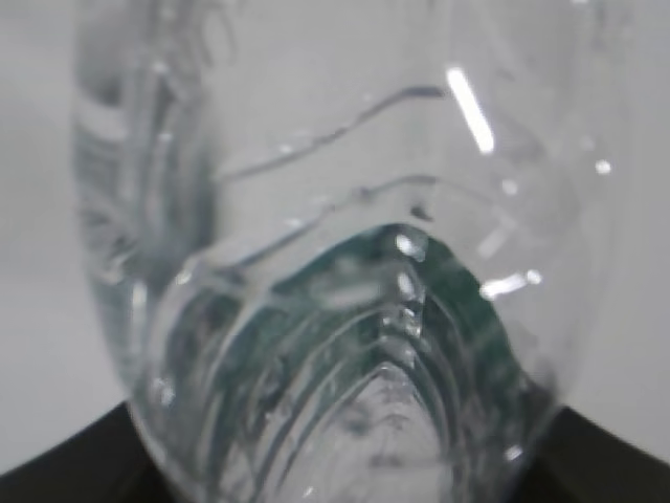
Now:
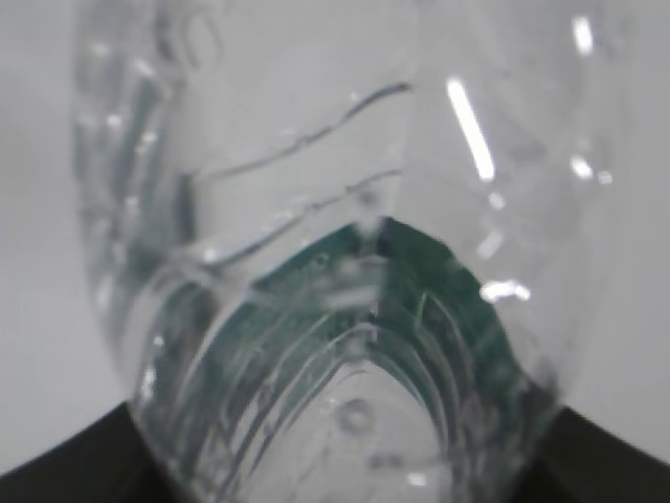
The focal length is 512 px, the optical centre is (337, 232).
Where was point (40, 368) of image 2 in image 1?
[100, 374]
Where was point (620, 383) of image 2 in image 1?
out of view
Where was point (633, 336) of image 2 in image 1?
out of view
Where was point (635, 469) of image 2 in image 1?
on the gripper
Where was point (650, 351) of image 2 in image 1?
out of view
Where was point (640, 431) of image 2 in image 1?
out of view
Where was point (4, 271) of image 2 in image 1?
[59, 283]
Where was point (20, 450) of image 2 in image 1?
hidden
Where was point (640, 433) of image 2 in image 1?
out of view
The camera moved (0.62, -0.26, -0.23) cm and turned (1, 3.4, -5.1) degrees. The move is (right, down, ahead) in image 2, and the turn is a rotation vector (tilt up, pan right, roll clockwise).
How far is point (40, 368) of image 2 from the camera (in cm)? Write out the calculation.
Match in image 1: (100, 374)
Lens distortion: small
Corrected for the turn = (100, 374) rotated by (-1, -3.4, 5.1) degrees = (48, 364)
Parallax in x = 48 - 40 = 8 px, too small to triangulate
Estimated depth ≈ 33.3 cm
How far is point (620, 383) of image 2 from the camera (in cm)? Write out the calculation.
Match in image 1: out of view, so can't triangulate
Estimated depth ≈ 32.3 cm
